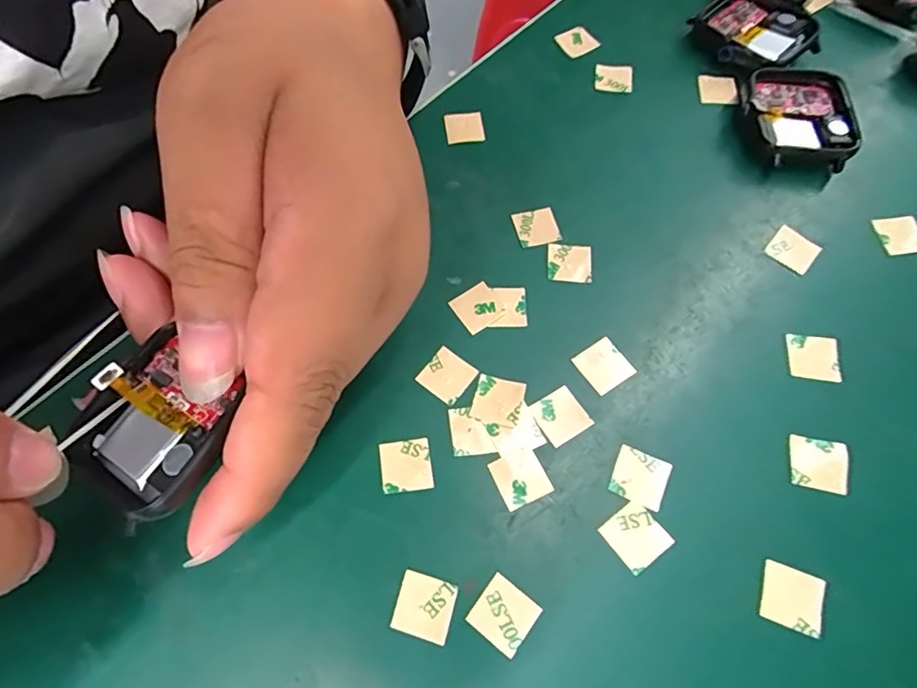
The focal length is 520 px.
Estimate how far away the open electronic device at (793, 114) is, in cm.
20.4
